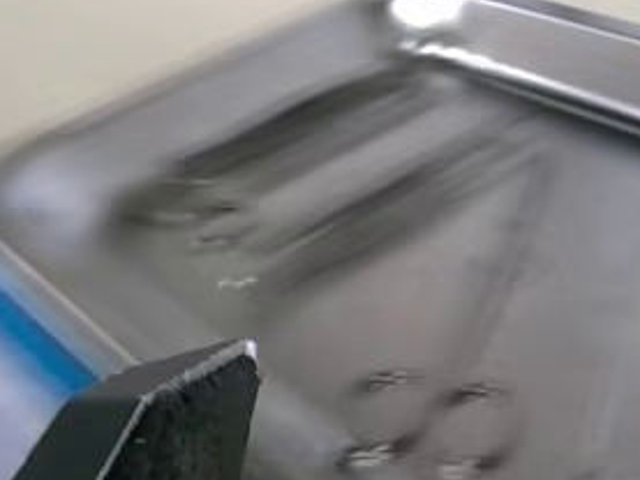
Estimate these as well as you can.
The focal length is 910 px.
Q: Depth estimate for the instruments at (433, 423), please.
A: Somewhere near 20.6 cm.
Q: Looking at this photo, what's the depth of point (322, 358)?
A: Around 23.3 cm.
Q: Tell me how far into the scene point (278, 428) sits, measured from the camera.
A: Depth: 21.3 cm.
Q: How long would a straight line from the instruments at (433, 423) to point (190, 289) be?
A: They're about 9.1 cm apart.
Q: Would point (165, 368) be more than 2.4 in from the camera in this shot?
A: yes
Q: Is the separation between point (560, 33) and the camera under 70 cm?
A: yes
